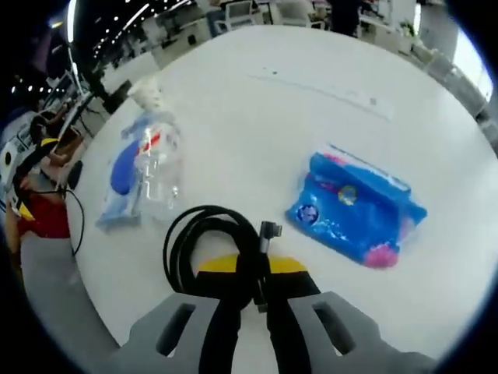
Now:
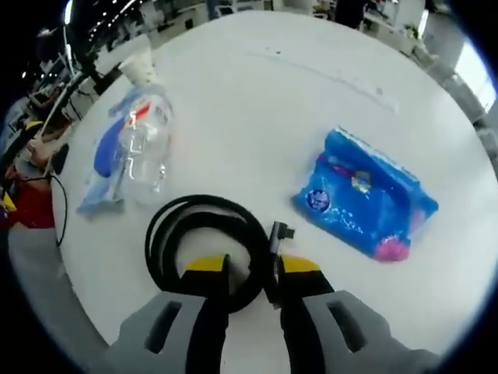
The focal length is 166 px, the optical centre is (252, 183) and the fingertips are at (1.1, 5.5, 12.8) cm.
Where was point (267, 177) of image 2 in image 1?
[263, 194]
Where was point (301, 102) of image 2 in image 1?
[295, 122]
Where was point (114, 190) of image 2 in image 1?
[132, 207]
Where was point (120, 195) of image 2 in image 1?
[137, 211]
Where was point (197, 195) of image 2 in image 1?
[206, 205]
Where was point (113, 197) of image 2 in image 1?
[131, 213]
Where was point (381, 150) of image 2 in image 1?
[372, 162]
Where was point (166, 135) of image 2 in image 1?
[176, 159]
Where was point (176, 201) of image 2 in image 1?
[188, 211]
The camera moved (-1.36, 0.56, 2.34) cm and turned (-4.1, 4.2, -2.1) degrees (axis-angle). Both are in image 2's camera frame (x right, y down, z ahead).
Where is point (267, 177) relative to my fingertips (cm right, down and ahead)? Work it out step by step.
In image 1: (263, 194)
Lens distortion: small
Corrected for the turn = (263, 194) rotated by (4.1, -4.2, 2.1) degrees = (251, 182)
Disparity in x = 251 - 267 = -16 px
Pixels from centre = 251 - 252 = -1 px
Depth = (focal length * move right - pixels from centre * move ahead) / disparity = (166 * (-1.36) - (-1) * 2.34) / (-16) = (-225.76 - (-2.34)) / (-16) = -223.42 / (-16) = 14.0 cm
Right of the camera = (x - centre x) * depth / focal length = (267 - 252) * 14.0 / 166 = 1.3 cm
Down from the camera = (y - centre y) * depth / focal length = (177 - 183) * 14.0 / 166 = -0.5 cm
Offset = (right, down, depth) - fingertips = (1.3, -0.5, 14.0) - (1.1, 5.5, 12.8) = (0.2, -6.0, 1.2) cm
Between the fingers? no
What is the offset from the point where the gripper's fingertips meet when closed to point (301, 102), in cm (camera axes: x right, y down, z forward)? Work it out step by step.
In image 1: (295, 122)
Lens distortion: too large to triangulate
Depth by eye: about 17.9 cm
Right of the camera: about 5.9 cm
Down from the camera: about -9.9 cm
Offset = (right, down, depth) - fingertips = (5.9, -9.9, 17.9) - (1.1, 5.5, 12.8) = (4.8, -15.4, 5.1) cm
Between the fingers? no
